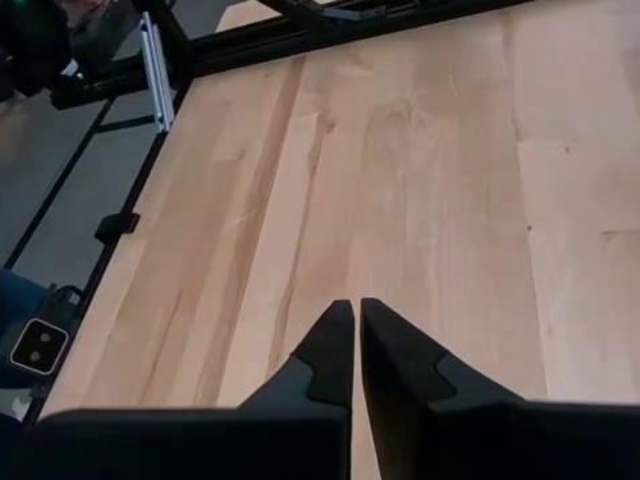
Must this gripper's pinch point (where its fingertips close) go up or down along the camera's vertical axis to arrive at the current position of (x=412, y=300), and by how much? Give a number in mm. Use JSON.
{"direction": "down", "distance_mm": 27}

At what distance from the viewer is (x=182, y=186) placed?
19.79 inches

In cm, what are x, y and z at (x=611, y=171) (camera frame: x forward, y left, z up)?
(33.7, -22.6, 5.3)

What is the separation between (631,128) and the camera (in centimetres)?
35.1

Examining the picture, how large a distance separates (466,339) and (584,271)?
95 mm

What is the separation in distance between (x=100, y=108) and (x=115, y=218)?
2403mm

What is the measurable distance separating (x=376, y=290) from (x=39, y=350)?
31.4 centimetres

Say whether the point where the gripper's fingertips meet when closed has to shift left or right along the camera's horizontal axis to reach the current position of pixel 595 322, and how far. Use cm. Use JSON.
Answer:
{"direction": "right", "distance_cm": 17.0}

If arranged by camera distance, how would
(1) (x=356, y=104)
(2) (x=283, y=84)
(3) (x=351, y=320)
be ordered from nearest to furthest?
(3) (x=351, y=320) → (1) (x=356, y=104) → (2) (x=283, y=84)

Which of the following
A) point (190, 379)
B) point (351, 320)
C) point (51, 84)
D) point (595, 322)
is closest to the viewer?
point (351, 320)

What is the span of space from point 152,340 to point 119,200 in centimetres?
174.9

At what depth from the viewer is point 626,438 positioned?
0.036 m

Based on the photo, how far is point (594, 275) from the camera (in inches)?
11.73

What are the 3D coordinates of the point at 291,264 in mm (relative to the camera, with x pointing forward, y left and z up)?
(387, 26, -22)

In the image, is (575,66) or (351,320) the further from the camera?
(575,66)

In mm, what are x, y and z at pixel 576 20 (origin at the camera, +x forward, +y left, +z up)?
(442, -262, 224)

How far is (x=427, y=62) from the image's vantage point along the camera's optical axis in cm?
48.3

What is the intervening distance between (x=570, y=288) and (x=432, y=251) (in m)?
0.099

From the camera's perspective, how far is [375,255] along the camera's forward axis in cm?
36.5

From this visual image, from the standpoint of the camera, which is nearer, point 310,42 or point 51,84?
point 310,42

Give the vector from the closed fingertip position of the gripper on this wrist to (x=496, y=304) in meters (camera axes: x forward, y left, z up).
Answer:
(0.199, -0.117, -0.027)

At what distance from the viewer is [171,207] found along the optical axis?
48.7 cm

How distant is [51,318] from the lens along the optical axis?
1.347 feet

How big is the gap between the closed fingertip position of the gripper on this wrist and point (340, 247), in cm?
27.1

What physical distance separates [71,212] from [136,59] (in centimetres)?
160.4

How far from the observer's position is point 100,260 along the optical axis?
18.73 inches

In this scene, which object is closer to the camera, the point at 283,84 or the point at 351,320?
the point at 351,320
